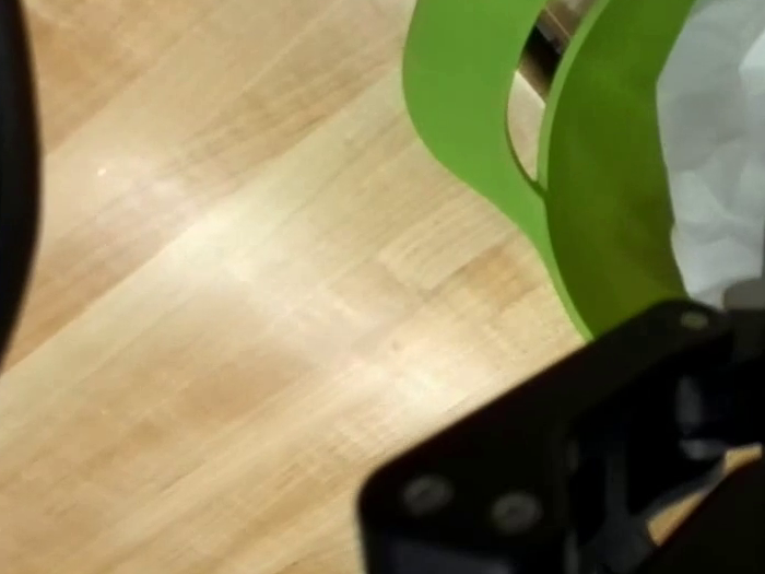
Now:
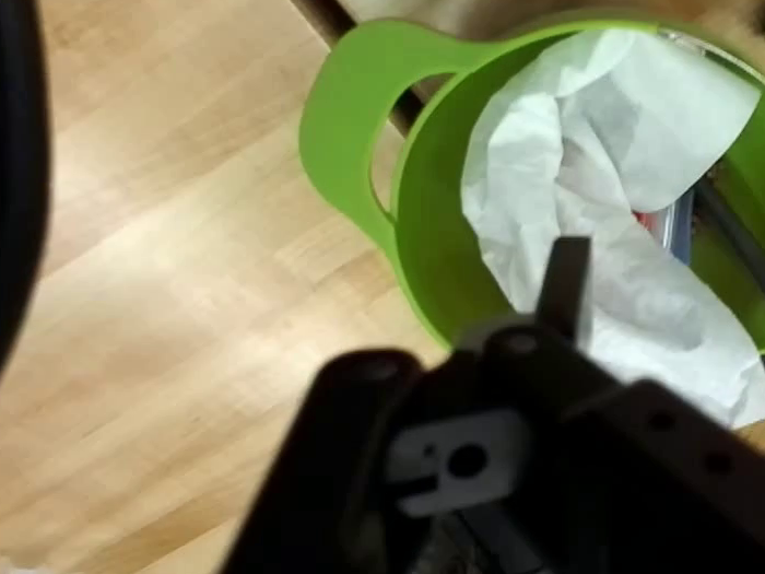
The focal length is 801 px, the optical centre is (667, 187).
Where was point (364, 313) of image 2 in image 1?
[491, 327]
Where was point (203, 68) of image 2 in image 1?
[273, 8]
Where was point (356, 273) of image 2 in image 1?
[480, 277]
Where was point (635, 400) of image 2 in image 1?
on the gripper
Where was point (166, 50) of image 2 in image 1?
out of view
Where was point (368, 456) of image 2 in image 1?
on the gripper
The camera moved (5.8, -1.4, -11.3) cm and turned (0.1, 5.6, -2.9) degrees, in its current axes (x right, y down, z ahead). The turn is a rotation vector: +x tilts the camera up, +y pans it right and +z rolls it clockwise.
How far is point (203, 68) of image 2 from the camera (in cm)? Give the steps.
Match in image 1: (273, 8)
Lens distortion: small
Corrected for the turn = (273, 8) rotated by (-0.1, -5.6, 2.9) degrees = (181, -23)
Disparity in y = -23 - 68 = -91 px
Pixels from centre = -23 - 187 = -210 px
Depth = (focal length * move down - pixels from centre * move ahead) / disparity = (801 * (-1.4) - (-210) * (-11.3)) / (-91) = (-1121.4 - 2373) / (-91) = -3494.4 / (-91) = 38.4 cm
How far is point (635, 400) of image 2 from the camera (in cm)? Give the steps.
Match in image 1: it moves with the camera, so can't triangulate
Depth by eye ≈ 9.5 cm
